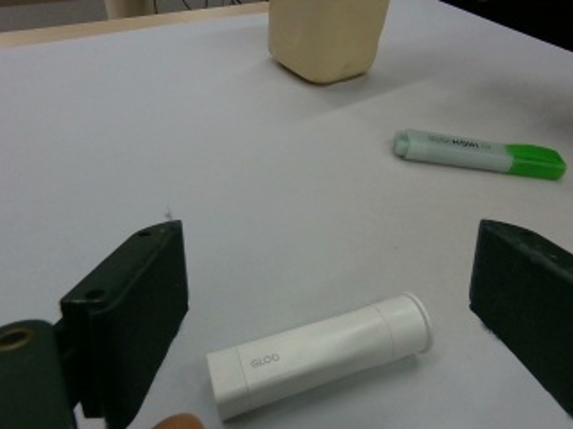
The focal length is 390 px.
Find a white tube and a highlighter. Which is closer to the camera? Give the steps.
White tube: pixel (278, 365), depth ~ 13.8 cm
Highlighter: pixel (523, 159), depth ~ 26.9 cm
Comparison: 13.8 < 26.9
Closer: white tube
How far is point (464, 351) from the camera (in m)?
0.172
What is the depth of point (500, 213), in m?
0.246
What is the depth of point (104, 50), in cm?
35.8
